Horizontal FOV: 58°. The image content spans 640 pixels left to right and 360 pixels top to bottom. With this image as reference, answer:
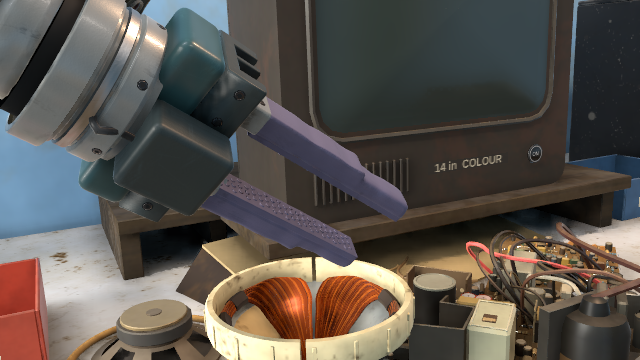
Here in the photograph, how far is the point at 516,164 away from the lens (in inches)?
25.77

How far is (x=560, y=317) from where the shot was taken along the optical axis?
35.5cm

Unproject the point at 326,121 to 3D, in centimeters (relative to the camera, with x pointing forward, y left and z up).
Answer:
(53.9, -0.6, 5.5)

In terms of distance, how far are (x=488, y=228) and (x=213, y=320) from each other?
0.471 meters

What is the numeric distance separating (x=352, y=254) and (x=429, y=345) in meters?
0.108

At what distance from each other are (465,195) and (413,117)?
0.115m

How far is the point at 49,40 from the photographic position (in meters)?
0.196

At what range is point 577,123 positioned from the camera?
3.285ft

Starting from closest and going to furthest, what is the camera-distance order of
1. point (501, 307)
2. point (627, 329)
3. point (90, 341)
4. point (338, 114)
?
point (627, 329)
point (501, 307)
point (90, 341)
point (338, 114)

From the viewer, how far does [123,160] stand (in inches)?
8.47

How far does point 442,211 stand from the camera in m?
0.590

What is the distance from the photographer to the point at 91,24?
19.8cm

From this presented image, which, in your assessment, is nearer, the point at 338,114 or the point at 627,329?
the point at 627,329

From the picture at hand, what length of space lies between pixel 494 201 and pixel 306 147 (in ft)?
1.332

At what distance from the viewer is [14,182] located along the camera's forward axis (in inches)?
31.56

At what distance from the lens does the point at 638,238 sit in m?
0.692

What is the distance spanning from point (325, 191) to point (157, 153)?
348 mm

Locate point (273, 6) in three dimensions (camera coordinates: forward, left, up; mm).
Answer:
(502, 41, 151)

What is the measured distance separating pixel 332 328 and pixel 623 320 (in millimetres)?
176

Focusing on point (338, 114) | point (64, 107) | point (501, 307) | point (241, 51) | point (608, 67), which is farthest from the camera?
point (608, 67)

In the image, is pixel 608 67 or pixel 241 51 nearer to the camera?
pixel 241 51

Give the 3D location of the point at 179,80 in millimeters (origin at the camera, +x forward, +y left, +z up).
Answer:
(219, 53, 38)

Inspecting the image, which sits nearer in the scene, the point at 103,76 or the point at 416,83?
the point at 103,76
